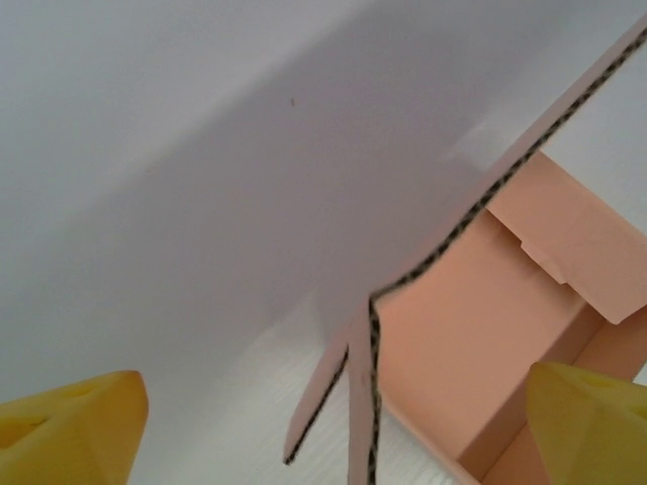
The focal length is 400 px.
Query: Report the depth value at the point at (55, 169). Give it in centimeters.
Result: 23.0 centimeters
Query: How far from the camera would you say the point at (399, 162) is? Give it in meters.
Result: 0.248 meters
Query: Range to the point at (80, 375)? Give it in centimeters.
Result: 20.4 centimeters
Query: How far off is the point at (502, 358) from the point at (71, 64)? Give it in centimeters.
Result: 31.7 centimeters
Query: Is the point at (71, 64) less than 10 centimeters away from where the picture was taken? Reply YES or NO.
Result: NO
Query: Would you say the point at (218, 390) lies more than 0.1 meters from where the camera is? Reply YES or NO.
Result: YES
